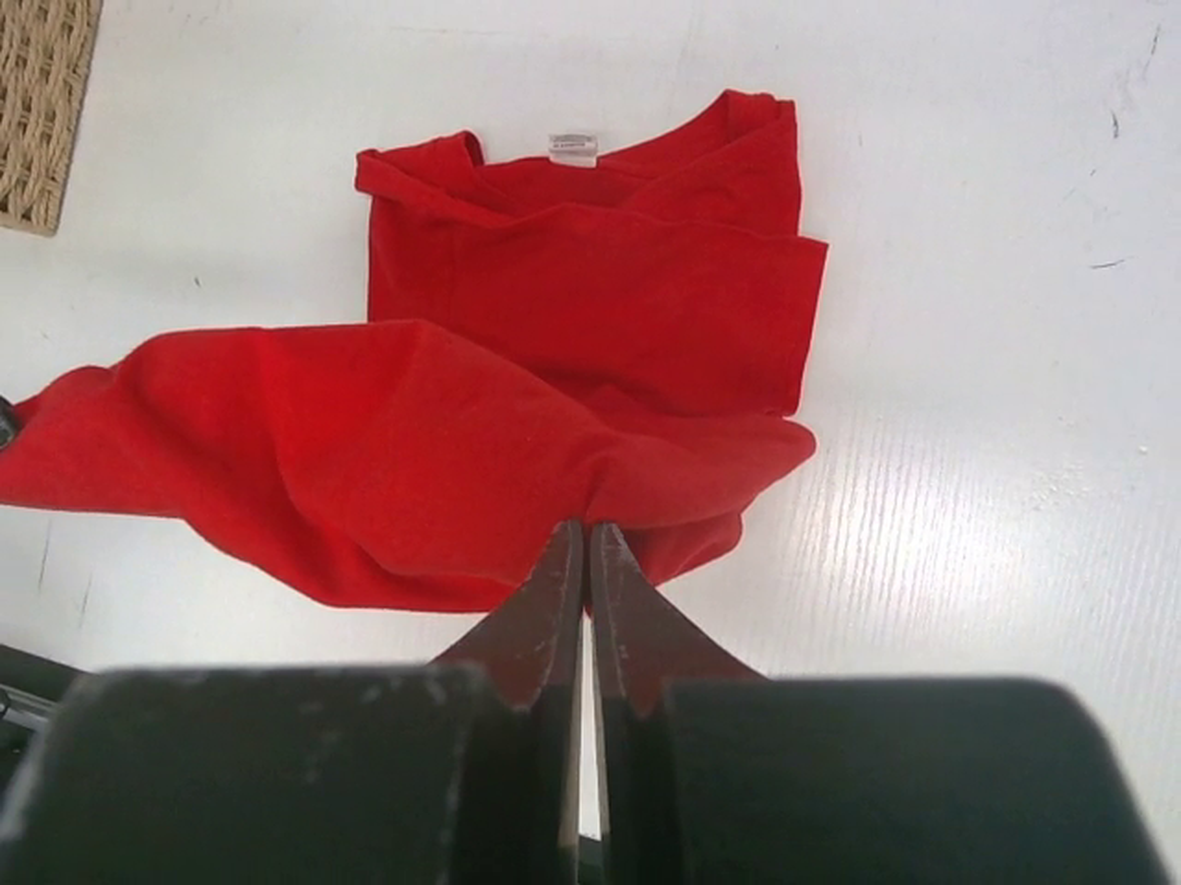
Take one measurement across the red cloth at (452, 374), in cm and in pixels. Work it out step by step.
Real span ≈ 32.6 cm
Opposite edges: (16, 441), (811, 319)
Span in pixels = √((811 - 16)² + (441 - 319)²) = 804 px
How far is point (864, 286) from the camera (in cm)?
37.3
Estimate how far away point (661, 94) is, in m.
0.400
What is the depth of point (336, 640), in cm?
43.4
